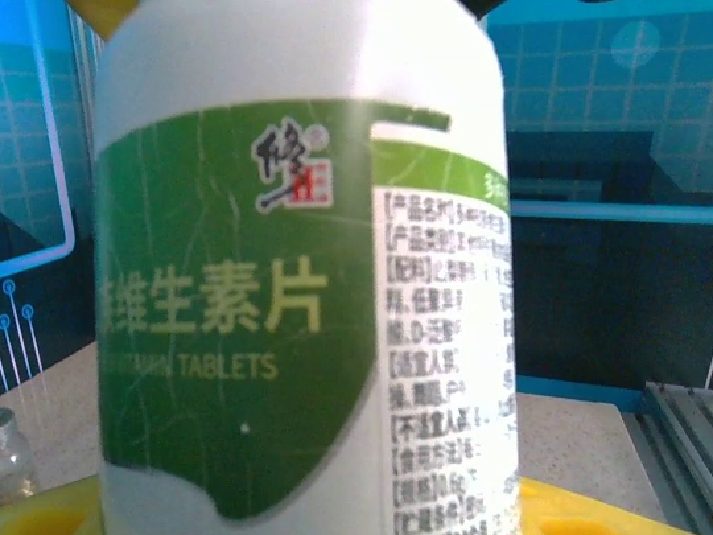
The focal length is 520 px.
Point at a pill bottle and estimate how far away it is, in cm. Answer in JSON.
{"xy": [295, 317], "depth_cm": 4.6}
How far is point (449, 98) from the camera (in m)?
0.051
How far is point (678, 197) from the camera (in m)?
0.546
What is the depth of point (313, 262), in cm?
4.6
